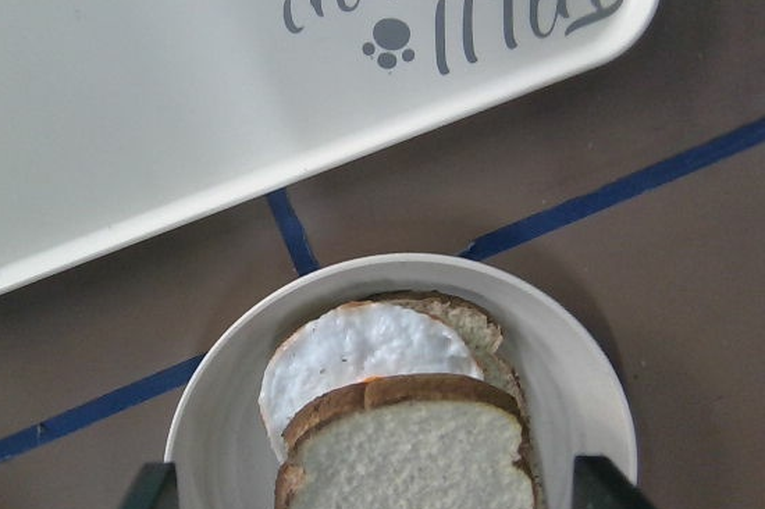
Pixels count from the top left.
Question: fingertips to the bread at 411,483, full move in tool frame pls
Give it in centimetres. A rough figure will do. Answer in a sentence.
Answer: Move 2 cm to the right, 5 cm down and 8 cm forward.

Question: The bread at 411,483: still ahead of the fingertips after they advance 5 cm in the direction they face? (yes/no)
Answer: Yes.

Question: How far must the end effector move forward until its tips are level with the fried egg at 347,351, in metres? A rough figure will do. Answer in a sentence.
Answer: Depth-wise, along the approach, the fried egg at 347,351 lies in front of the fingers by 0.10 m.

